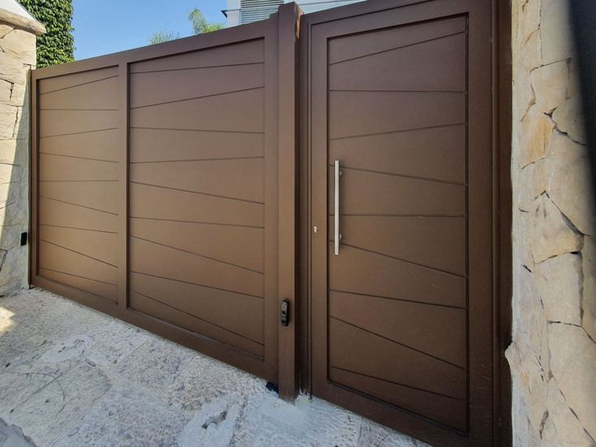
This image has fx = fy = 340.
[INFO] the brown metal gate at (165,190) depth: 249 centimeters.
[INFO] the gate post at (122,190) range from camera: 266 centimeters.
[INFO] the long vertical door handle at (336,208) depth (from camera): 185 centimeters.
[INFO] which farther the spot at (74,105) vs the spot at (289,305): The spot at (74,105).
